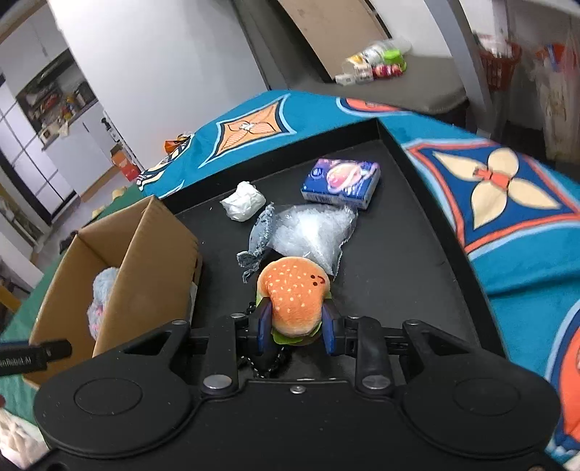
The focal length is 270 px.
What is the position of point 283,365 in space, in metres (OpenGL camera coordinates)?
(-0.012, -0.096, -0.189)

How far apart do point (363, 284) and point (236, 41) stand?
1668 mm

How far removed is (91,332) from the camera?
19.3 cm

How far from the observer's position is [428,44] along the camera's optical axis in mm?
618

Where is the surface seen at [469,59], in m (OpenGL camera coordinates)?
(0.278, 0.291, -0.300)

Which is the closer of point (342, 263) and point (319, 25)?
point (342, 263)

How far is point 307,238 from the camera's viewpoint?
0.715 feet

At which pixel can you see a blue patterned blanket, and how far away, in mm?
[508, 203], 206 mm

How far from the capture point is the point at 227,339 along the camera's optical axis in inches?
3.08

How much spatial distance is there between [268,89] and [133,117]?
868 mm

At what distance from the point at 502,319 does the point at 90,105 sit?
9.551ft

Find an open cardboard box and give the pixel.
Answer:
[145, 246]

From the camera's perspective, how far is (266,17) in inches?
21.58

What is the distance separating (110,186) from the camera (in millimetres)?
2013

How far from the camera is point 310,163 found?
33.7 cm

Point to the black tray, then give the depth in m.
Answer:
[428, 254], 0.208 m

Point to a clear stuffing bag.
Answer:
[312,232]

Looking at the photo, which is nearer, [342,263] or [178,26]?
[342,263]

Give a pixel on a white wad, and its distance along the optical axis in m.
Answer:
(243, 201), 0.293 m

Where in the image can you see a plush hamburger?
[295,294]

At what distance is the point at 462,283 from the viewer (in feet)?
0.571

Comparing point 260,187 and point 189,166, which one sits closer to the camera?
point 260,187

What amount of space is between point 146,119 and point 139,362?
1.646 m
